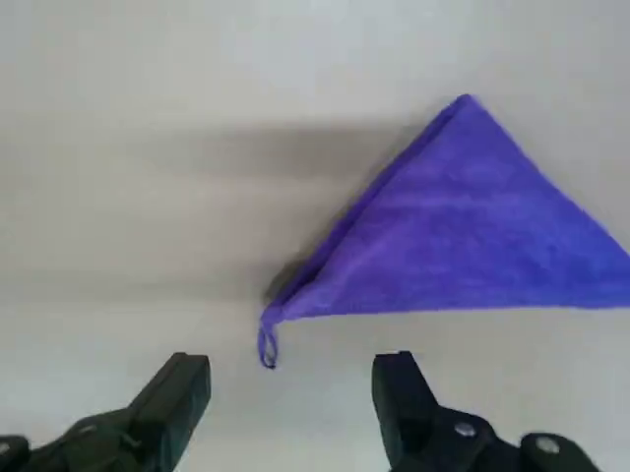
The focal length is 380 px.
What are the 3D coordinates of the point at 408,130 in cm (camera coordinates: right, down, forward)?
(5.3, -6.5, 22.4)

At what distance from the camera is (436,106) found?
218 mm

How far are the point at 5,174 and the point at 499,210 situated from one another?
318 mm

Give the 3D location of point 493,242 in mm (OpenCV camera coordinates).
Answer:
(115, 1, 248)

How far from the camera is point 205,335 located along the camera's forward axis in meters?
0.29

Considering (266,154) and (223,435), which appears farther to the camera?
(223,435)

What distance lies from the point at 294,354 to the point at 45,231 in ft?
0.65

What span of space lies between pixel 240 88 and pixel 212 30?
0.03 m

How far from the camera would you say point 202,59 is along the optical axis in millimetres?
212

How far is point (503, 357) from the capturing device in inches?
11.53

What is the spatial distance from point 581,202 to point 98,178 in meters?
0.31

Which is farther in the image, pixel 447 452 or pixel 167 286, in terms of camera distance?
pixel 167 286

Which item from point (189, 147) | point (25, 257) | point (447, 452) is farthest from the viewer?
point (25, 257)

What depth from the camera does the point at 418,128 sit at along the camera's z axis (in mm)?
223

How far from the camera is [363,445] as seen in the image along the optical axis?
34.1 centimetres

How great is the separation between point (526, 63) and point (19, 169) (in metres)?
0.31

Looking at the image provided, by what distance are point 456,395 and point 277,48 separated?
0.29m

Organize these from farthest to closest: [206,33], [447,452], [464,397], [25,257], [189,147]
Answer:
[464,397] > [25,257] > [189,147] > [206,33] > [447,452]

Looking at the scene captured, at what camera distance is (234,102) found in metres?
0.22

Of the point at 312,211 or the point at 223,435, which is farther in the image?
the point at 223,435

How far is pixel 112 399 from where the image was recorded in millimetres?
327

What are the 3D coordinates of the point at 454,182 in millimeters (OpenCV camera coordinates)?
(82, -35, 229)

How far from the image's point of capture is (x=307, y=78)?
21.4cm
